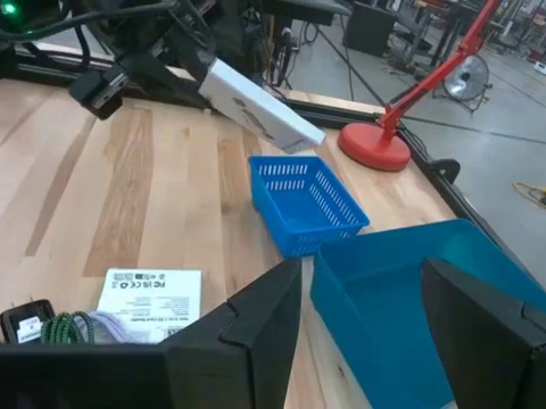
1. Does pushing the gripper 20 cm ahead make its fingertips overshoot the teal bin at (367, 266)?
no
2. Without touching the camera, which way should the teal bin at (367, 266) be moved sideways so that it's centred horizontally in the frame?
left
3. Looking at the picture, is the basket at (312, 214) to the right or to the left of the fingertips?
left
